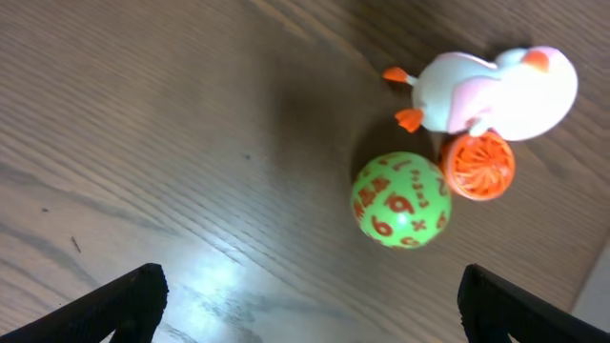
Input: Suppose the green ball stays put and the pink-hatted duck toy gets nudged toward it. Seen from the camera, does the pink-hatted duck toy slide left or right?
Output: left
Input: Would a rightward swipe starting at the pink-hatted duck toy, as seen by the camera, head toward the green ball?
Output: no
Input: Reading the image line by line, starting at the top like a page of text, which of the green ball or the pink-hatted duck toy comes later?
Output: the green ball
